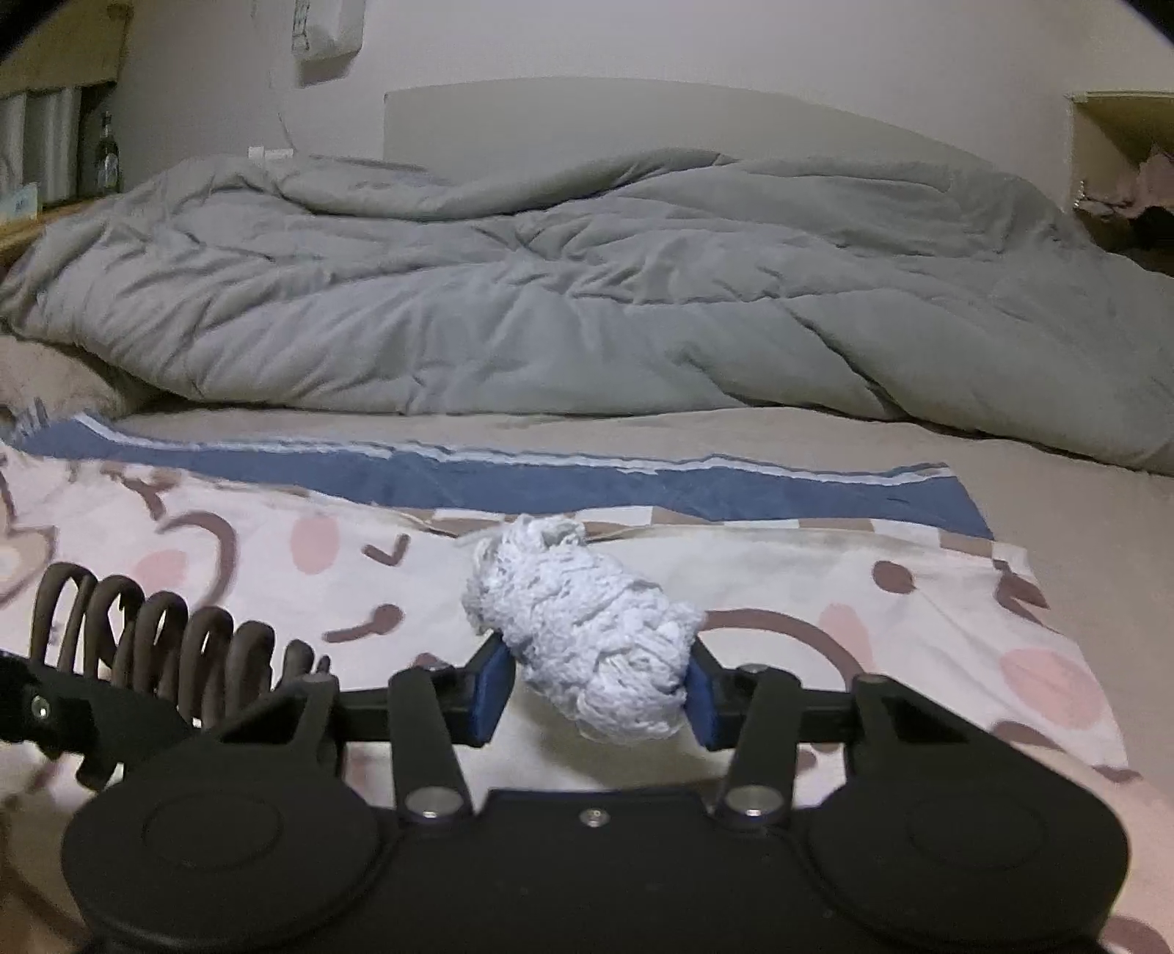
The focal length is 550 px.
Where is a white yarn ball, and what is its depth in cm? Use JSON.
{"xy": [596, 637], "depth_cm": 12.2}
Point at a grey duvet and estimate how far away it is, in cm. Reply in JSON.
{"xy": [650, 282], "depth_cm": 45.8}
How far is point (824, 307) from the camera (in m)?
0.437
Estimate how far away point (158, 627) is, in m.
0.115
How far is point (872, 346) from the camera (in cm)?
43.2
